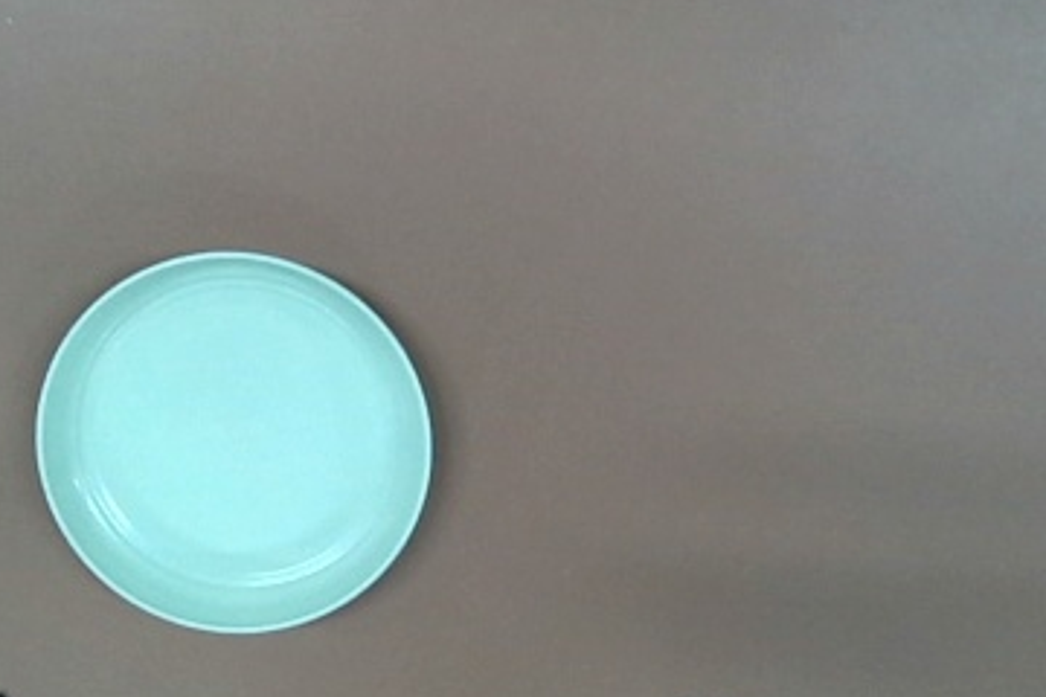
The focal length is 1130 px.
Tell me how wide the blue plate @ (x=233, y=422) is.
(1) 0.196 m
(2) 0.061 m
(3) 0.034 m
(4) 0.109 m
1
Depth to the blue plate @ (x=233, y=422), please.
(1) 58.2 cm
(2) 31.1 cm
1
